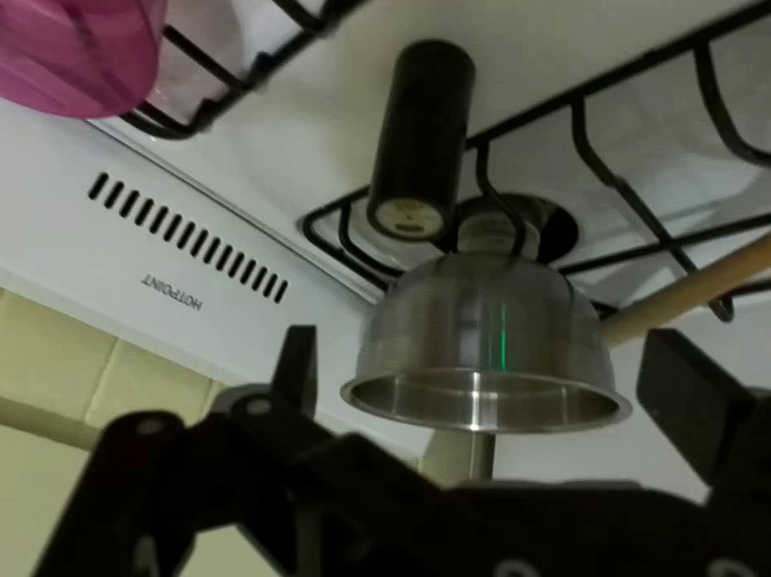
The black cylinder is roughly 37 millimetres across.
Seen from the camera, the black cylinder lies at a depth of 269 millimetres.
